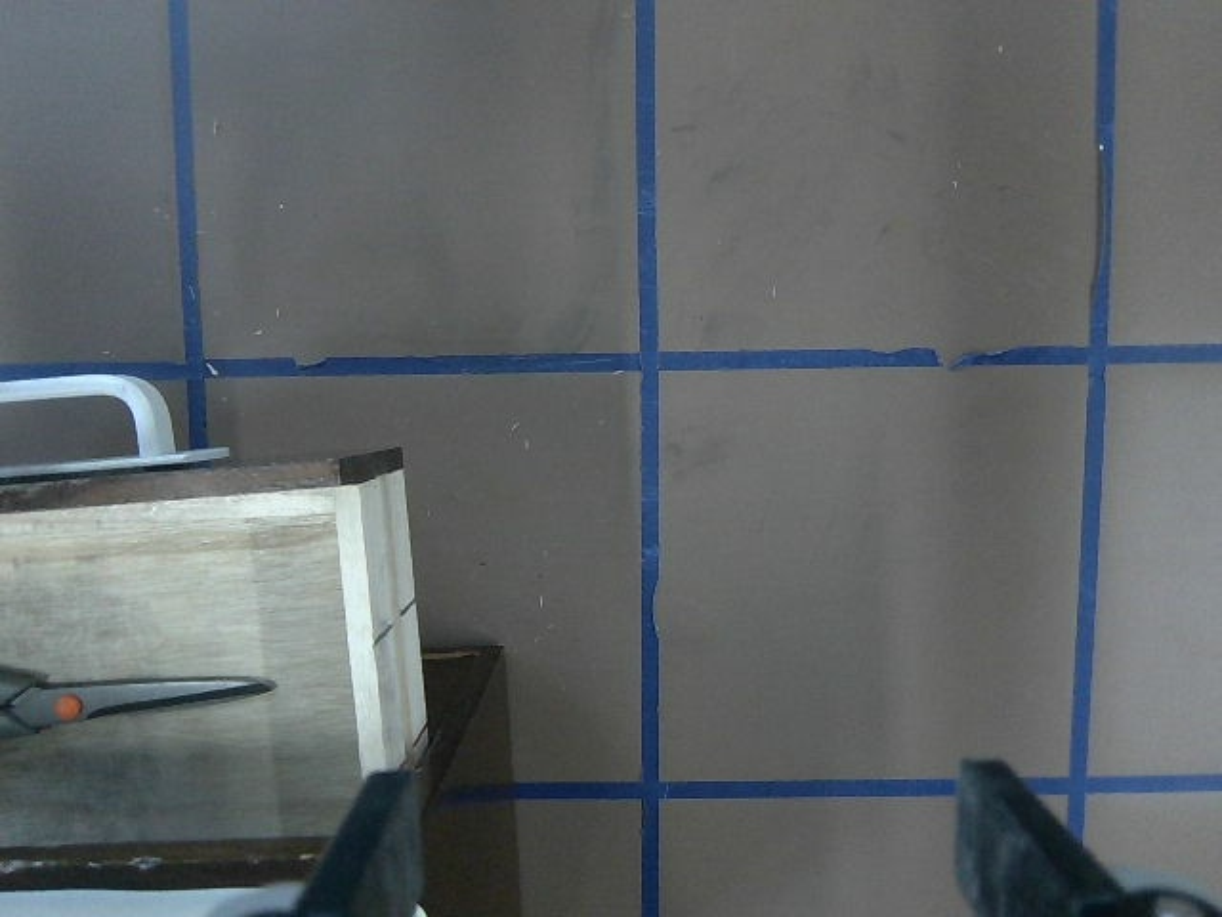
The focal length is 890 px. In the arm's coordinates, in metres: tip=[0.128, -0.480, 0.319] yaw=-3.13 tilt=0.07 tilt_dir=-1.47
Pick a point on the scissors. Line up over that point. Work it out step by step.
Scissors: pixel (35, 705)
Going straight down, the gripper lands at: (646, 545)
Gap right in the picture ≈ -0.250 m
Gap up in the picture ≈ -0.043 m
Picture right, in the arm's axes = (cos(yaw), sin(yaw)) = (cos(-3.13), sin(-3.13)) = (-1.000, -0.012)
Picture up, in the arm's axes = (-sin(yaw), cos(yaw)) = (0.012, -1.000)
Move = gap right · picture right + gap up · picture up = -0.250 · (-1.000, -0.012) + (-0.043) · (0.012, -1.000) = (0.249, 0.046) m
Target = tip + move = (0.128, -0.480) + (0.249, 0.046) = (0.377, -0.434) m
Distance to move = √(0.249² + 0.046²) = 0.253 m
Already lined up (within 0.02 m)? 0.253 ≥ 0.02, so no
